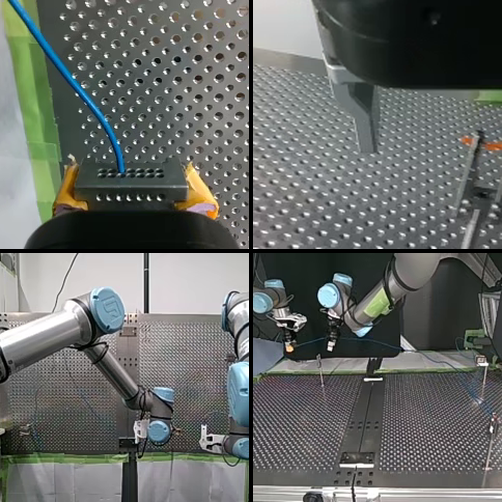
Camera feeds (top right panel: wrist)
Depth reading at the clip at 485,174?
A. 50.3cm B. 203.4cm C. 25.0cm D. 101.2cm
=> A
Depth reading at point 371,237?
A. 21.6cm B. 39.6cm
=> B
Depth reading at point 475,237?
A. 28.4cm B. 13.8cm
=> A
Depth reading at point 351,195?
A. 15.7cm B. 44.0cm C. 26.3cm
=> B
